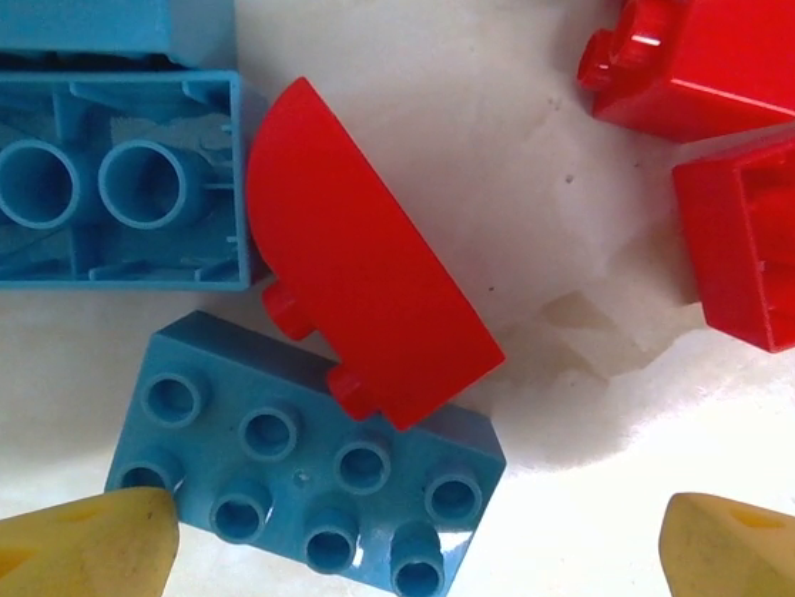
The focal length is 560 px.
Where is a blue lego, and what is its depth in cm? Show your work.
Position in the image: (106, 175)
Edges: (116, 73), (116, 288)
Apparent size = 288 - 73 = 215 px
Actual size ≈ 3.1 cm
Depth = focal length × actual size / apparent size = 560 × 3.1 / 215 = 8.1 cm
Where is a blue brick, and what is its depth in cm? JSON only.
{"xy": [46, 14], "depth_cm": 7.0}
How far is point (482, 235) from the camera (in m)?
0.108
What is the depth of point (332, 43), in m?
0.101
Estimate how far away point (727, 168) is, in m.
0.085
